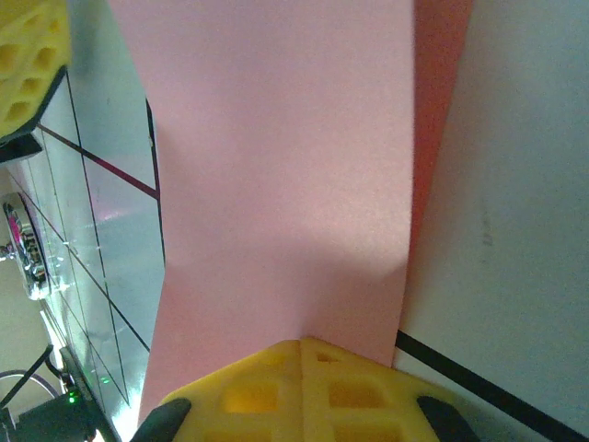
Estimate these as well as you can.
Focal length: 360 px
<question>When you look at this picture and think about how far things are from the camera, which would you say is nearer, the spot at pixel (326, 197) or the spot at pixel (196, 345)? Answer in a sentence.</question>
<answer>Weighing the spot at pixel (326, 197) against the spot at pixel (196, 345) for camera distance, the nearer is the spot at pixel (326, 197).</answer>
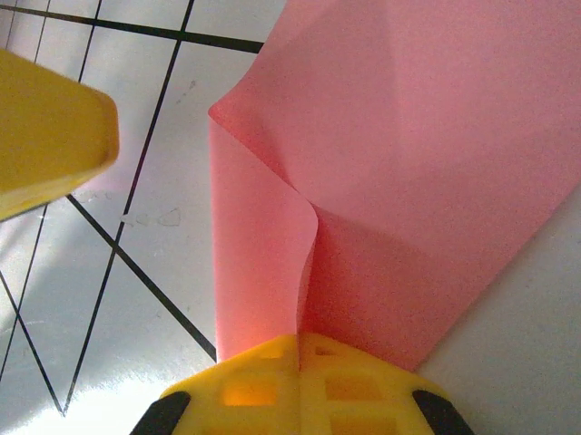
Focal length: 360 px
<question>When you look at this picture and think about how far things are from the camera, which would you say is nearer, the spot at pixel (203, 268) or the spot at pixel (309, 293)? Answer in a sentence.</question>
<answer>Weighing the spot at pixel (203, 268) against the spot at pixel (309, 293) for camera distance, the nearer is the spot at pixel (309, 293).</answer>
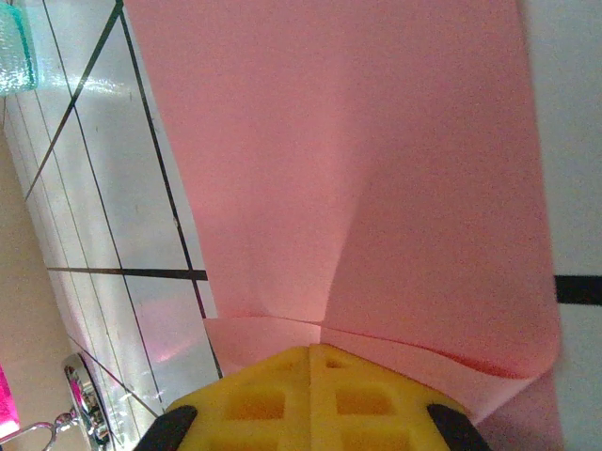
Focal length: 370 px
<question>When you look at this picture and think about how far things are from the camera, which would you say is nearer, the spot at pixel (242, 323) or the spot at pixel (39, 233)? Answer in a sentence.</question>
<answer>Weighing the spot at pixel (242, 323) against the spot at pixel (39, 233) for camera distance, the nearer is the spot at pixel (242, 323).</answer>
